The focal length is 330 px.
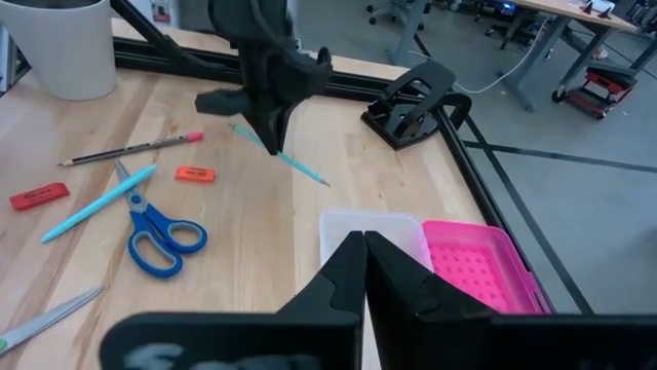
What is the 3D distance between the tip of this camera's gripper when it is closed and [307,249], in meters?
0.308

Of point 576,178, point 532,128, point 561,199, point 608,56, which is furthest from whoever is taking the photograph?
point 608,56

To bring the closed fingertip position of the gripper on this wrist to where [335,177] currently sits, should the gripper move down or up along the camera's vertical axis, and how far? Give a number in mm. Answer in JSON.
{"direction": "up", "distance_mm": 33}

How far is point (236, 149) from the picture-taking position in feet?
1.646

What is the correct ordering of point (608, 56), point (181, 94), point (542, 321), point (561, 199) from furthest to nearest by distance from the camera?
point (608, 56), point (561, 199), point (181, 94), point (542, 321)

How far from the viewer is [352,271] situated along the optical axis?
2.95 inches

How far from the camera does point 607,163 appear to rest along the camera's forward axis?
2.451 metres

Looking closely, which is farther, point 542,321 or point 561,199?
point 561,199

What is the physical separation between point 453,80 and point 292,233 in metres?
0.388

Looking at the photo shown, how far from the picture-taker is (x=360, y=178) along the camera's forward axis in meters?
0.520

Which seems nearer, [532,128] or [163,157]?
[163,157]

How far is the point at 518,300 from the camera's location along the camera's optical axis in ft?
1.356

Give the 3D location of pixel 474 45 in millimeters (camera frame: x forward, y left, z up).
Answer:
(3598, -1580, 1539)

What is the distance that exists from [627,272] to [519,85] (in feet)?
6.131

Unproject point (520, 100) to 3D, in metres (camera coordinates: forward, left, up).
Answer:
(2.858, -1.656, 0.751)

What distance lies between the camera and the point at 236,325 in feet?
0.114

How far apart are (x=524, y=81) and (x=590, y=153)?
0.923 m

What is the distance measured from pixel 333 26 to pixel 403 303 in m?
3.383

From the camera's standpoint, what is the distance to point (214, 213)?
0.415 meters

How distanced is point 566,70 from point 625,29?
4.804 ft

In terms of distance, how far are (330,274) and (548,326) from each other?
1.78 inches

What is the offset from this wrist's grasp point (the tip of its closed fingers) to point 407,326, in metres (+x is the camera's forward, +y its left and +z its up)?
(-0.046, -0.004, -0.008)

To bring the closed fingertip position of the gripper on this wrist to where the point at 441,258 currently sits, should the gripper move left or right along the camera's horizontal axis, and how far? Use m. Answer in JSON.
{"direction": "right", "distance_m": 0.138}

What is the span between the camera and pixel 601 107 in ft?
9.702

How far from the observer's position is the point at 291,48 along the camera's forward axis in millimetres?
366

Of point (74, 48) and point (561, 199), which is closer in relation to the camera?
point (74, 48)

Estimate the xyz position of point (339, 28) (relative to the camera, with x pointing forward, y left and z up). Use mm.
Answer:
(3077, -87, 1474)
